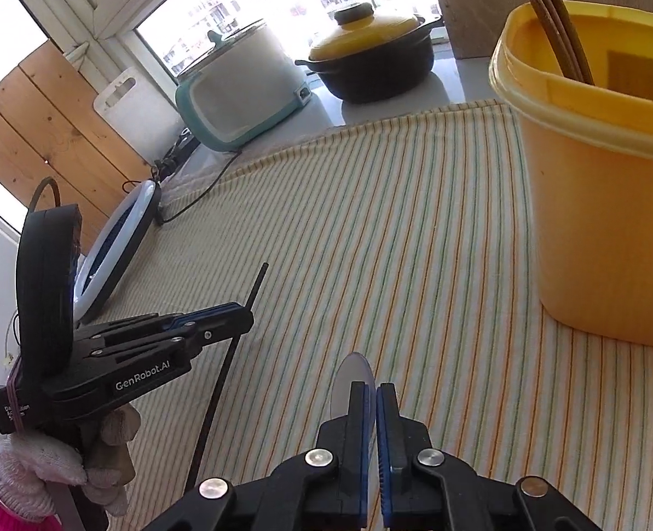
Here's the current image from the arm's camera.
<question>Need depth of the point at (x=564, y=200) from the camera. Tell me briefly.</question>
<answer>Depth: 8.6 cm.</answer>
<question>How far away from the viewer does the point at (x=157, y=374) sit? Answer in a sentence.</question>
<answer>The depth is 15.2 cm.</answer>
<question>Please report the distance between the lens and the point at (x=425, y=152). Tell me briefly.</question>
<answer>28.0 cm.</answer>
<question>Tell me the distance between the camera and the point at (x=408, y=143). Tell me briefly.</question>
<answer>Somewhere near 29.6 cm.</answer>
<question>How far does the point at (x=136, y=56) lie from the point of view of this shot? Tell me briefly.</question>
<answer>Estimated at 56.2 cm.</answer>
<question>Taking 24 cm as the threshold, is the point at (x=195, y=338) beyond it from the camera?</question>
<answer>nope</answer>
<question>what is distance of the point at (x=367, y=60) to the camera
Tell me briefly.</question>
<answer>Estimated at 32.9 cm.</answer>
